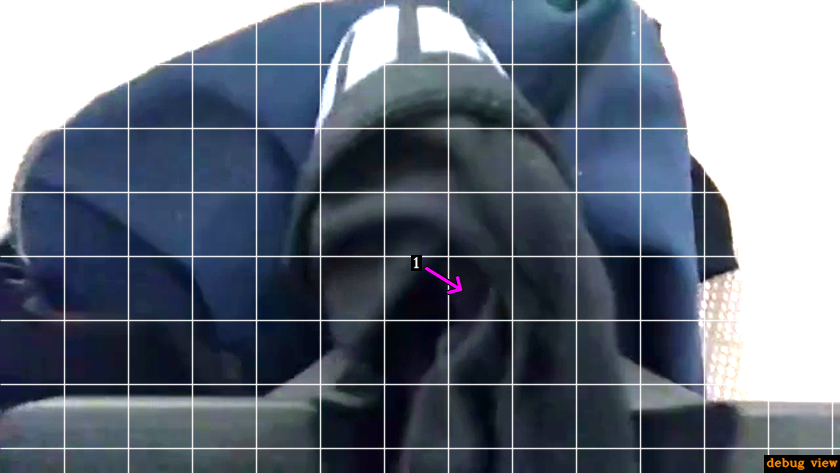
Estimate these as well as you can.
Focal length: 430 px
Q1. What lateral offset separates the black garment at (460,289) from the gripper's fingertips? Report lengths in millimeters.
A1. left: 4 millimetres

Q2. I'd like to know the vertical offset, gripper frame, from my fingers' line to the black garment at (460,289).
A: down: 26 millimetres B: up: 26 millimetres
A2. B: up: 26 millimetres

